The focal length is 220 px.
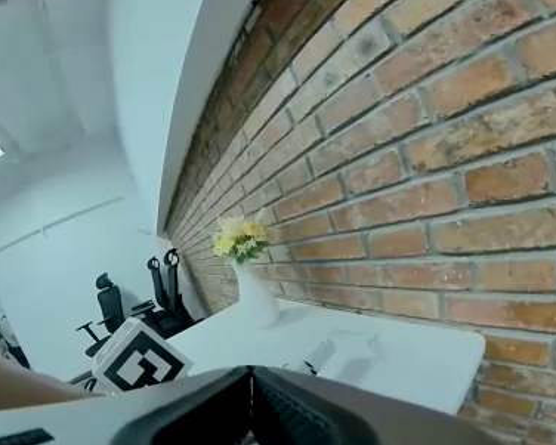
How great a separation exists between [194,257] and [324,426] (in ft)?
6.09

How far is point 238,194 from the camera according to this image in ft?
2.46

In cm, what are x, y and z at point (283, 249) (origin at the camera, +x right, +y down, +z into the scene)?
(1.5, 7.6, 63.2)

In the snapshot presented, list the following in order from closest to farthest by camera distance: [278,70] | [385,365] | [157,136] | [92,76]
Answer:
[385,365]
[278,70]
[157,136]
[92,76]

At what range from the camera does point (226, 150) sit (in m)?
0.71

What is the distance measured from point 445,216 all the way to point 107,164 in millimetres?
3570

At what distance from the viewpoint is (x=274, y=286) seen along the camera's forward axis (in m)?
0.76

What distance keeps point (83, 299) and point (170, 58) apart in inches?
122.89

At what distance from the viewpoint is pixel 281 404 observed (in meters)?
0.07

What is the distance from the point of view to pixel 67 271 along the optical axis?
211.3 centimetres

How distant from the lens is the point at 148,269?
8.727 ft

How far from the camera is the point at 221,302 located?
153.3 centimetres

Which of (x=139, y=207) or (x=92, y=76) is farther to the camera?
(x=139, y=207)

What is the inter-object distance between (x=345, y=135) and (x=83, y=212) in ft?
10.92

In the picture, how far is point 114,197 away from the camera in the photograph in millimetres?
2585

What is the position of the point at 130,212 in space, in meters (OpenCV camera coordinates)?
(-1.987, -0.183, 2.665)

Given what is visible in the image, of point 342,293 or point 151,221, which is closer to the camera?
point 342,293

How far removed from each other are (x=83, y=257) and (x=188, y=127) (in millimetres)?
2786

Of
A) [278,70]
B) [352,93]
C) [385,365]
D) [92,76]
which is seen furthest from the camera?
[92,76]

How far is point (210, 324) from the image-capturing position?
70.4 cm

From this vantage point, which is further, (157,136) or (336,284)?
(157,136)

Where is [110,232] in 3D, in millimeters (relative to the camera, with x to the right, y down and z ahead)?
(-2215, 87, 2485)

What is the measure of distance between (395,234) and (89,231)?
3331 mm
